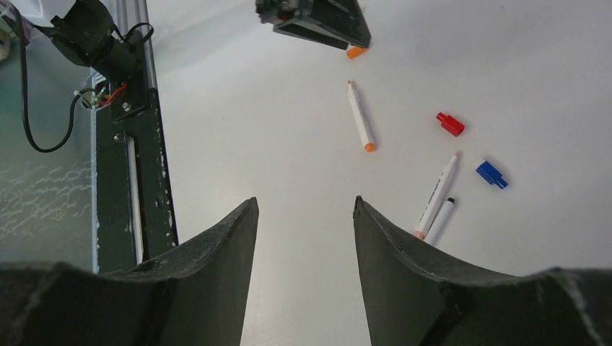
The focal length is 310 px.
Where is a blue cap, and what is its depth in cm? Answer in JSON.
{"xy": [489, 173], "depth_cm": 33.3}
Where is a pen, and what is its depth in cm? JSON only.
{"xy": [364, 129], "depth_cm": 39.6}
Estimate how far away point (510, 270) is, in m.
0.305
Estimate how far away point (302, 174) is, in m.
0.403
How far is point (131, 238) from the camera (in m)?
0.427
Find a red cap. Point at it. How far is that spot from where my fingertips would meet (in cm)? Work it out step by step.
Where the fingertips would meet: at (305, 208), depth: about 14.9 cm
Red cap: at (453, 126), depth: about 36.3 cm
Ahead = object depth - fingertip depth = 36.3 - 14.9 = 21.4 cm
Right of the fingertips: about 17.2 cm
Down from the fingertips: about -7.1 cm
Distance = sqrt(ahead^2 + right^2 + down^2) = sqrt(21.4^2 + 17.2^2 + (-7.1)^2) = 28.4 cm
